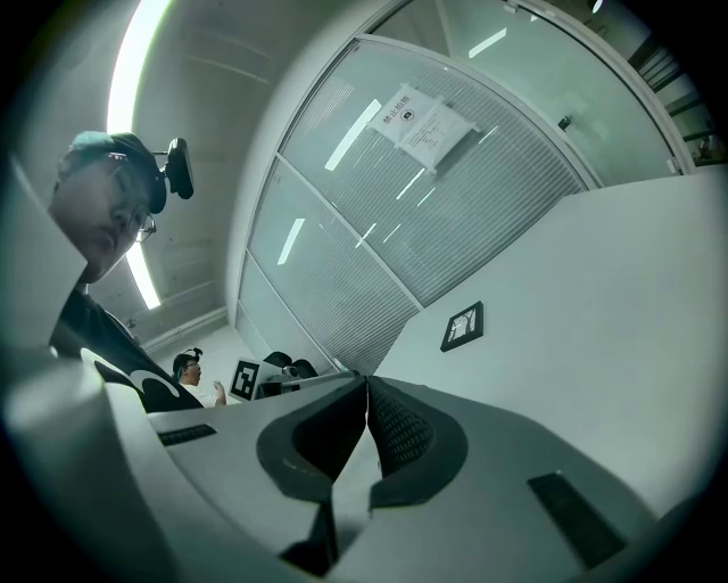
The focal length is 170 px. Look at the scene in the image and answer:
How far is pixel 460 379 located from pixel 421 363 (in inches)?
6.72

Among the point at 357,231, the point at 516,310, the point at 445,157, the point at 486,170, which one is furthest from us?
the point at 357,231

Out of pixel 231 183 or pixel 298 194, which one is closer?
pixel 298 194

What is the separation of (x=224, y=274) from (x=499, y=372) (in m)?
3.198

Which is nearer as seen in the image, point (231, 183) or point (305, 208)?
point (305, 208)

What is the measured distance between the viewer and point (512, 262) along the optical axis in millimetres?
483

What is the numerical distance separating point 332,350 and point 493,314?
1.387 m

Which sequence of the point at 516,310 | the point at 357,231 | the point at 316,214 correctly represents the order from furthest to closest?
the point at 316,214 > the point at 357,231 > the point at 516,310

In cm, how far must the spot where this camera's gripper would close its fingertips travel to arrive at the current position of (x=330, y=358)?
161.0

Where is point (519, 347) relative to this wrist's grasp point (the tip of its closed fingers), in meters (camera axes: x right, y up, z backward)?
(0.252, -0.037, -0.111)

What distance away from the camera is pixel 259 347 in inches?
95.68

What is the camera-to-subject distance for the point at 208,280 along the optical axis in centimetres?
250.7

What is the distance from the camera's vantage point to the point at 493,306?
1.260 feet

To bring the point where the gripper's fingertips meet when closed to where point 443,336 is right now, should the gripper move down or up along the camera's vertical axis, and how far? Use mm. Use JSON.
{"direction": "down", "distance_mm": 79}

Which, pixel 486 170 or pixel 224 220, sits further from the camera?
pixel 224 220

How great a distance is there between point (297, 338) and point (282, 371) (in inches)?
64.93

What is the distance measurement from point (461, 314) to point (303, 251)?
3.898 ft

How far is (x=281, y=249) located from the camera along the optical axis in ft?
4.620

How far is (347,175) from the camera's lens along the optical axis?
3.003 feet

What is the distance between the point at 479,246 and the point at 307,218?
1.105 meters

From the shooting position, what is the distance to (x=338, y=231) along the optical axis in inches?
42.14

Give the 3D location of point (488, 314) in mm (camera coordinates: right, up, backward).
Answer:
(302, -56, -375)

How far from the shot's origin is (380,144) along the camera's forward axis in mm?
763

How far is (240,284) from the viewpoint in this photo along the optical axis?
2.058 m

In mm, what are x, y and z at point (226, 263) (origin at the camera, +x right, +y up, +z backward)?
(-2037, 416, -2082)

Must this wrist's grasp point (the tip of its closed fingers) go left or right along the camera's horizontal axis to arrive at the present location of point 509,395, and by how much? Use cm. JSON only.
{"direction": "right", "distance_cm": 19.4}

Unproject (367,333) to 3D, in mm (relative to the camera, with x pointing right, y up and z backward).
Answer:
(6, -298, -1234)
